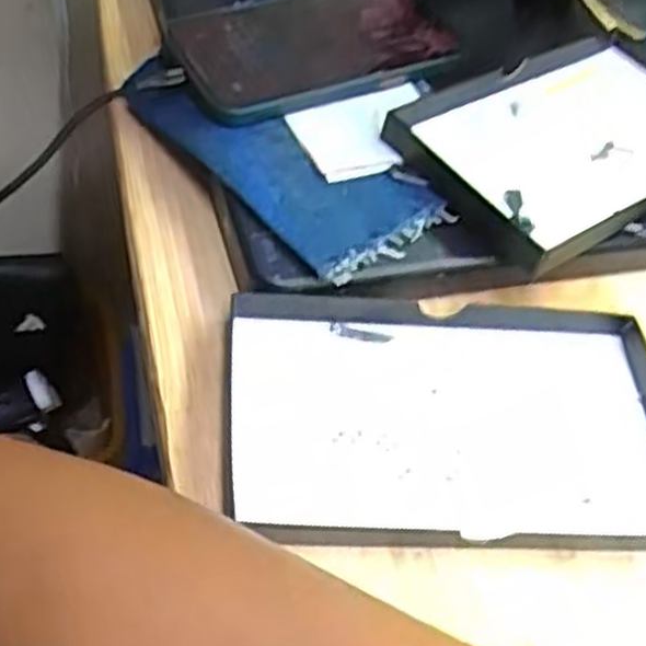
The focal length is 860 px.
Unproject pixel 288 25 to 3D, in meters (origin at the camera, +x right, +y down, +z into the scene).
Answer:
(-0.018, -0.155, 0.450)

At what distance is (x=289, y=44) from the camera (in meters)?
0.441

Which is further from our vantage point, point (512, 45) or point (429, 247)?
point (512, 45)

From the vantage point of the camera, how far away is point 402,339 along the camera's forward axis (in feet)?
1.207

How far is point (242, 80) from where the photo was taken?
0.411m

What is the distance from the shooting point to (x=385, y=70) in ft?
1.416

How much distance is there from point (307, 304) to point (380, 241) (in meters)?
0.042

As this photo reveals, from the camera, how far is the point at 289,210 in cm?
37.5

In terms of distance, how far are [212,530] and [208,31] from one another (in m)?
0.280

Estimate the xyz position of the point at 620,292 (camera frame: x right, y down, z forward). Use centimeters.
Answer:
(13.9, -1.4, 41.0)

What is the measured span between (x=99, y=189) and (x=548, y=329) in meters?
0.587

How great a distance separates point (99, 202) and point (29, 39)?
164 millimetres

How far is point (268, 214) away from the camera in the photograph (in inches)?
14.59

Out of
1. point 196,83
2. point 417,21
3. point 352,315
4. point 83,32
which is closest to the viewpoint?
point 352,315

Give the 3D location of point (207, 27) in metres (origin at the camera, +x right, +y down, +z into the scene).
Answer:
(-0.058, -0.148, 0.430)

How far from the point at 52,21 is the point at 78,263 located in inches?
10.29

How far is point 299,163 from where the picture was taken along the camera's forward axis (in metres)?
0.393

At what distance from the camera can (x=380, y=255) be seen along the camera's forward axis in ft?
1.197

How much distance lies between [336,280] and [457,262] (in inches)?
2.30

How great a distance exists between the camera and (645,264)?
1.360 ft

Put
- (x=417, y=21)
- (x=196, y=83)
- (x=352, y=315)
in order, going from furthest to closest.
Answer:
(x=417, y=21) → (x=196, y=83) → (x=352, y=315)

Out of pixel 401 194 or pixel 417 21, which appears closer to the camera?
pixel 401 194

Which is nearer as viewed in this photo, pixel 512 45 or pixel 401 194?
pixel 401 194
